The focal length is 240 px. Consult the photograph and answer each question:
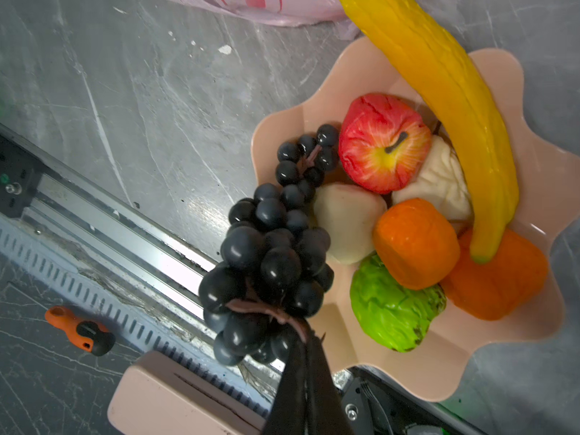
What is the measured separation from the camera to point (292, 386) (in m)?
0.064

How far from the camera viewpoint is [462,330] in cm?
19.3

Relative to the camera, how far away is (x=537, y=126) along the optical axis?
0.683 ft

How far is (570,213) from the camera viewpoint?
0.159 m

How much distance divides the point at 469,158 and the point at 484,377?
211mm

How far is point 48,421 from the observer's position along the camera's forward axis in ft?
1.076

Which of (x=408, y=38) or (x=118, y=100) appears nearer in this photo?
(x=408, y=38)

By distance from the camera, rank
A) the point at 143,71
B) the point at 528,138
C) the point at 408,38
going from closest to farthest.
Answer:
1. the point at 408,38
2. the point at 528,138
3. the point at 143,71

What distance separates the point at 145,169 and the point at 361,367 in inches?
12.26

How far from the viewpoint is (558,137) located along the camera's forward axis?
0.206m

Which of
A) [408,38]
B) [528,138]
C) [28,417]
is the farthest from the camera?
[28,417]

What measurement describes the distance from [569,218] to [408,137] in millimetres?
130

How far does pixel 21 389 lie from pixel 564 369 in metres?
0.610

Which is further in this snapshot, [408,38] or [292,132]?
[292,132]

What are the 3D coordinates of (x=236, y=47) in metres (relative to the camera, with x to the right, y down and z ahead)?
(-0.055, -0.165, 0.251)

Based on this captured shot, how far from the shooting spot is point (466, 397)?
240 millimetres

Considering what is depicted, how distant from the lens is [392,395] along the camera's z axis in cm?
24.7

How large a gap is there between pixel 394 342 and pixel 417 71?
175 mm

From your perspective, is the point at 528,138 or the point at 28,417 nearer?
the point at 528,138

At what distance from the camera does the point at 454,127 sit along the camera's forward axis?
168 mm

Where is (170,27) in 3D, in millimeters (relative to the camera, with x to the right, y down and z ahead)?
(-126, -190, 262)

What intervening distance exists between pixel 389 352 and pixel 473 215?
12.3cm

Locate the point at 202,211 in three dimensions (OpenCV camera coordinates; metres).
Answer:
(-0.095, -0.006, 0.274)
